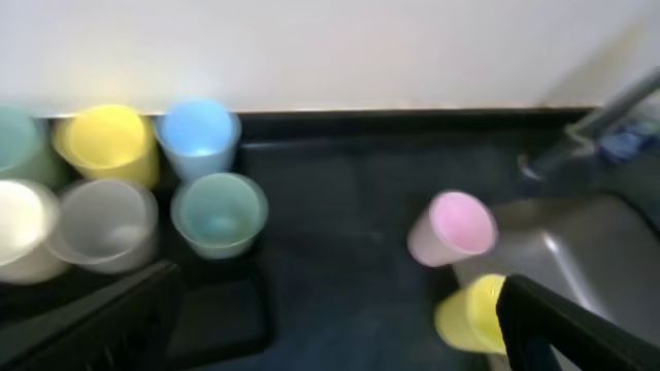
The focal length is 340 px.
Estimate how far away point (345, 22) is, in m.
0.334
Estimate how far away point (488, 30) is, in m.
0.398
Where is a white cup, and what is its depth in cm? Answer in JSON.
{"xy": [21, 227], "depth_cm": 25.6}
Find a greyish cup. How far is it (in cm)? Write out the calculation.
Position in the image: (104, 221)
Endpoints: (92, 270), (123, 182)
Apparent span = √((123 - 92)² + (270 - 182)²) = 93 px
Actual span ≈ 7.5 cm
Distance from the camera = focal length · actual span / apparent span = 340 · 7.5 / 93 = 27.4 cm
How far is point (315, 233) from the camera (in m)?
0.407
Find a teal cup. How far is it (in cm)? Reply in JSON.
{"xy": [219, 210], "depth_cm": 31.8}
